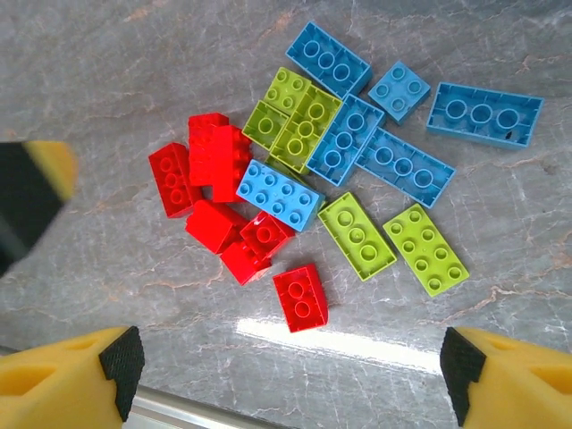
Moving the center of a region of interest from the blue brick at (479,115) over to the light blue lego at (390,158), is the horizontal move to the right or left?
=> left
Which direction, right or left, would you tug the blue brick at (479,115) to get it farther from the middle of the image?
=> right
Which side of the photo, top or bottom, should a crop start from so that the light blue lego at (390,158) disappears before the lime green brick at (422,245)?
=> top
